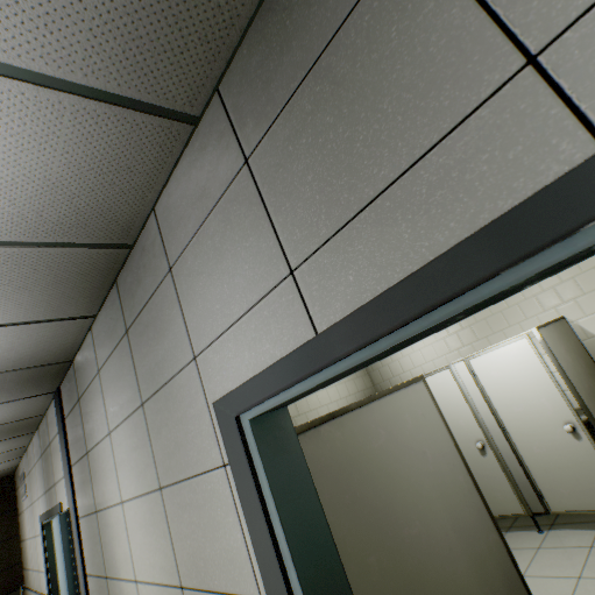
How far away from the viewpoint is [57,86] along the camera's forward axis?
1.26 meters

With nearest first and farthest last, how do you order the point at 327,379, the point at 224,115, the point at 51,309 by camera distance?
the point at 327,379, the point at 224,115, the point at 51,309

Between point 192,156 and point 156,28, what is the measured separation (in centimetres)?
56

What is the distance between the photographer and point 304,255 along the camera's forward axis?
119 cm

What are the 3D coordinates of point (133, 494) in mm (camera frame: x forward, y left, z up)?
(2569, 1092, -1300)

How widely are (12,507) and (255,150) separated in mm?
10243

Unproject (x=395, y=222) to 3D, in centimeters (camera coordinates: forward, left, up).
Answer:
(94, -25, 19)

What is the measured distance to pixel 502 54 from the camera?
722mm

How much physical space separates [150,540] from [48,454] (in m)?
3.62

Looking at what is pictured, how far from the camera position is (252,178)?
1365 millimetres

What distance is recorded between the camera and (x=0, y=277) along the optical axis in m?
2.09

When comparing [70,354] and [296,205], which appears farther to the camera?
[70,354]

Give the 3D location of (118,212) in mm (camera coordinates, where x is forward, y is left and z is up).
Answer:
(1945, 949, 453)

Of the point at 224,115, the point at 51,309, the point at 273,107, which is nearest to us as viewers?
the point at 273,107

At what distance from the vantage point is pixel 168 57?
1289 millimetres

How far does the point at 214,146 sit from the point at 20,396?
3.94 m

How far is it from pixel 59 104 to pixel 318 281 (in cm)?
114

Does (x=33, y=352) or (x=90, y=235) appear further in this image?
(x=33, y=352)

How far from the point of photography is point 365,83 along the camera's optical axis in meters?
0.97

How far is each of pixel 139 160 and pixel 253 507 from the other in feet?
5.06

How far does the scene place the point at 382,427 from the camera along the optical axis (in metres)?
2.05

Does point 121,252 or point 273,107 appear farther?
point 121,252

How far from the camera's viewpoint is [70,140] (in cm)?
145
